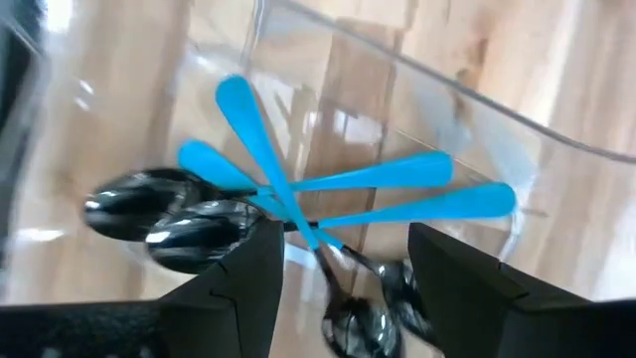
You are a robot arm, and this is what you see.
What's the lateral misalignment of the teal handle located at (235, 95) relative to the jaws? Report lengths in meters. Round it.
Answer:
left 0.06m
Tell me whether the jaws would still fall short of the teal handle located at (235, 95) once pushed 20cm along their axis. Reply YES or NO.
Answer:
NO
